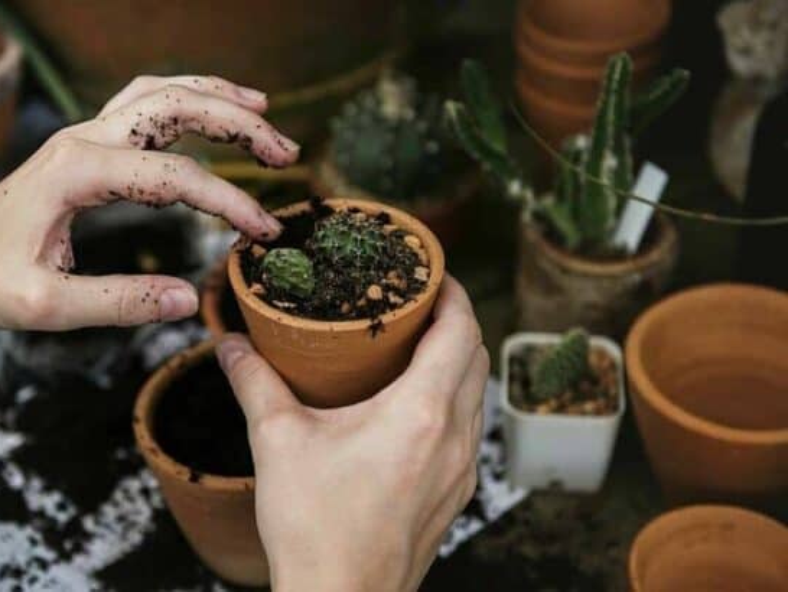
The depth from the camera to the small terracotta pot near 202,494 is 764 mm.
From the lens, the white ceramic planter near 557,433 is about 841 mm away.
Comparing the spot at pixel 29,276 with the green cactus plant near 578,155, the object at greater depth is the green cactus plant near 578,155.
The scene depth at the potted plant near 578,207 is 885 mm.
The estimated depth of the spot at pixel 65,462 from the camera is 895 mm.
